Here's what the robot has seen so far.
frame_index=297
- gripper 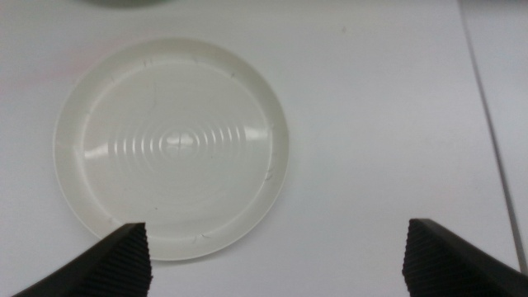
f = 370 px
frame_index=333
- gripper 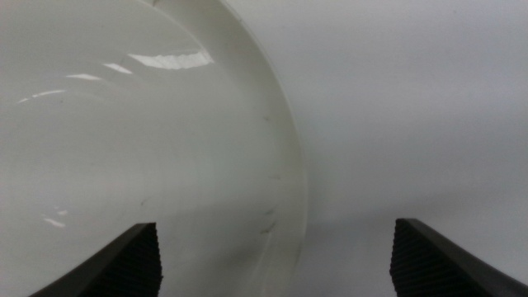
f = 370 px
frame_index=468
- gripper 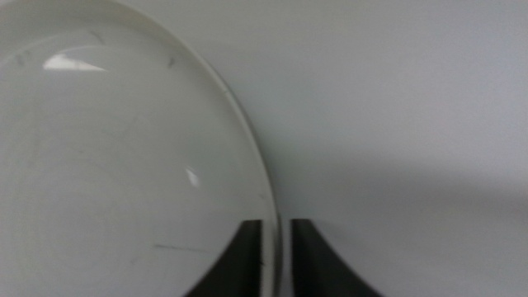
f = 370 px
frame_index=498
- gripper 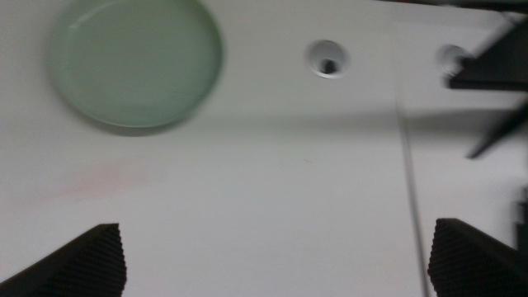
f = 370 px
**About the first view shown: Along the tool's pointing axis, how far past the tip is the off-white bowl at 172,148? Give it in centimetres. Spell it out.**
Nineteen centimetres

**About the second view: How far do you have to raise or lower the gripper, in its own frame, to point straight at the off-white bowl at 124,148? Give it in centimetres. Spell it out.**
Two centimetres up

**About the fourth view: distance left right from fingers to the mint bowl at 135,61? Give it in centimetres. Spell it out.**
Fifteen centimetres to the left

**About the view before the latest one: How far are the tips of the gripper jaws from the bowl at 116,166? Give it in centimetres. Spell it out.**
Seven centimetres

